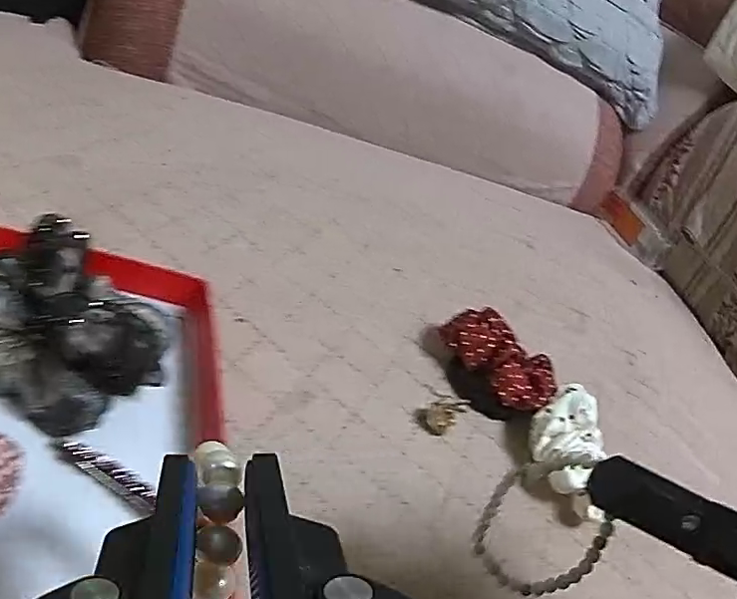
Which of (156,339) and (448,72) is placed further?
(448,72)

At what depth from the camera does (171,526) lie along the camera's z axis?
0.297ft

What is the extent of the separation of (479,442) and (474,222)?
337mm

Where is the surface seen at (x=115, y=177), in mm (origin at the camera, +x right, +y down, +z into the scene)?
(-180, -90, 411)

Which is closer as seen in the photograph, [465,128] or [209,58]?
[209,58]

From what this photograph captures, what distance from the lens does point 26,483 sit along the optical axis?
0.20 meters

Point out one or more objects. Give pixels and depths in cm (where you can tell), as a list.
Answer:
- dark grey scrunchie [59, 348]: 21.4 cm
- pearl bracelet [218, 547]
- red-rimmed white tray [129, 270]: 30.6 cm

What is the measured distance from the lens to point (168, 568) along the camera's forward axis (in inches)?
3.16

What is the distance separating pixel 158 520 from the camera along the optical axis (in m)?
0.09

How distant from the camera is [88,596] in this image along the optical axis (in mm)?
70

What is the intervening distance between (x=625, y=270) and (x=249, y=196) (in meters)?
0.57

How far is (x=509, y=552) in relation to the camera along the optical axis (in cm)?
31.4

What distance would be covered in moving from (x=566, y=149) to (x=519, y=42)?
0.561 feet

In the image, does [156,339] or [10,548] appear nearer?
[10,548]

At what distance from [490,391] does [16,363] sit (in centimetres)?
29.6

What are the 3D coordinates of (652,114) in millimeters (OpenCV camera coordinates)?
(492, -304, 927)

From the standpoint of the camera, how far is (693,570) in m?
0.39

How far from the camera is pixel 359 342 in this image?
398mm
